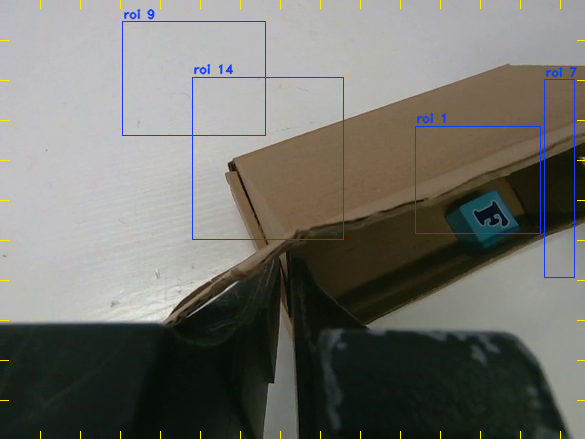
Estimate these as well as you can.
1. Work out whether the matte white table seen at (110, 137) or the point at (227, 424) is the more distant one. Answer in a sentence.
Comparing the point at (227, 424) and the matte white table seen at (110, 137), the more distant object is the matte white table seen at (110, 137).
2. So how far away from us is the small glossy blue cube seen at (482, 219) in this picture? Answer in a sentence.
The camera is separated from the small glossy blue cube seen at (482, 219) by 8.3 inches.
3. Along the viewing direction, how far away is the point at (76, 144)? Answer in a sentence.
In camera coordinates, the point at (76, 144) has a depth of 8.9 inches.
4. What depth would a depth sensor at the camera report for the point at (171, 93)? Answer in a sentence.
Measured from the camera, the point at (171, 93) is 9.5 inches away.
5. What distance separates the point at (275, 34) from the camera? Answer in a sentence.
Looking through the camera, the point at (275, 34) is about 10.3 inches away.
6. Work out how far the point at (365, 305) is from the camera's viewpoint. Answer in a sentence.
Relative to the camera, the point at (365, 305) sits at a depth of 8.3 inches.
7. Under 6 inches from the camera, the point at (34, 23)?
No.
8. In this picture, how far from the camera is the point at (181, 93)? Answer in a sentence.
The range from the camera to the point at (181, 93) is 9.5 inches.
